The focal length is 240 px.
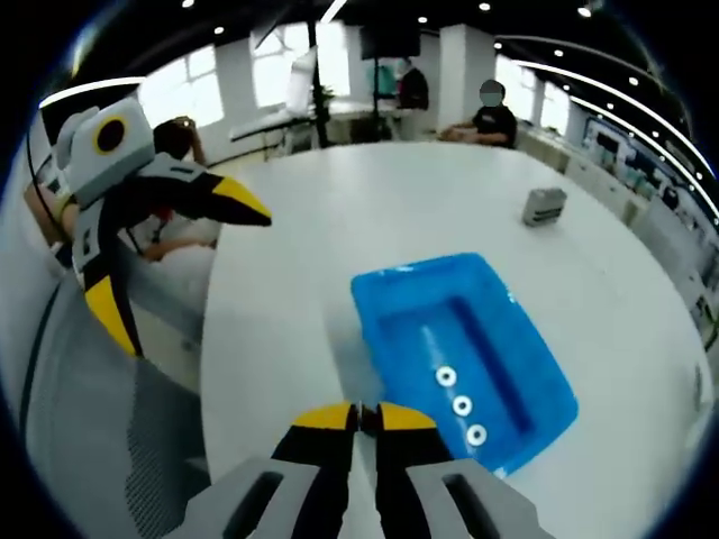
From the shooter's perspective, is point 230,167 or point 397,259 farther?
point 230,167

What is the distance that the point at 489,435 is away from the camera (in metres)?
0.138

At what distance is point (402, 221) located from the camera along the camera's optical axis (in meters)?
0.329

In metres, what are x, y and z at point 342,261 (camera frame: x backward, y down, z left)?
(-0.273, -0.029, 0.024)

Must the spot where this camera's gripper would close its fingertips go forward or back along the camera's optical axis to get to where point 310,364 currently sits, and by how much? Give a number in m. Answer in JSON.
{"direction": "forward", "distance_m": 0.063}

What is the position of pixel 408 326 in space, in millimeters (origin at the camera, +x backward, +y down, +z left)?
(-207, 35, -40)

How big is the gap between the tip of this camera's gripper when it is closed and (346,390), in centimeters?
5.4

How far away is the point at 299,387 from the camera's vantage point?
0.174 m

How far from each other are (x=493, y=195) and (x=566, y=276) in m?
0.231

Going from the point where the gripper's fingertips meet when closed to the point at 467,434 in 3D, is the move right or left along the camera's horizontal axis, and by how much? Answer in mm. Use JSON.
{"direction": "right", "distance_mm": 73}

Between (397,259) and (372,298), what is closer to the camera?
(372,298)

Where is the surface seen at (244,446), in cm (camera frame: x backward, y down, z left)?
(-13.7, 12.3, 9.1)

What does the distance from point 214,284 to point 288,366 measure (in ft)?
0.499

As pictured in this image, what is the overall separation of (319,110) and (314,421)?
897 mm

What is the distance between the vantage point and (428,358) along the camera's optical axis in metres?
0.186

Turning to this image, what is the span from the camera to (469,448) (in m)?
0.133

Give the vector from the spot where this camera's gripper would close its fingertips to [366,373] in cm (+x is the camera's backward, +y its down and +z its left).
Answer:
(-5.8, 0.8, 0.1)

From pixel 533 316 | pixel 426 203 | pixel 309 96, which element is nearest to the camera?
pixel 533 316

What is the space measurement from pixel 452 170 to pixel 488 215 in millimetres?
211

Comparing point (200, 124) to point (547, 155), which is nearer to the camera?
point (547, 155)

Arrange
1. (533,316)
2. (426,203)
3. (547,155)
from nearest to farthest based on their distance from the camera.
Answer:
(533,316) → (426,203) → (547,155)

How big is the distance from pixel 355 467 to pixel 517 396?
138 mm

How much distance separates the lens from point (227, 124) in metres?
2.666

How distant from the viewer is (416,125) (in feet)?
5.929

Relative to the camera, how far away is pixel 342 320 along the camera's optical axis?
0.218 meters

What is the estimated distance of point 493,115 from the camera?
1.275 meters

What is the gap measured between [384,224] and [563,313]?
0.879 ft
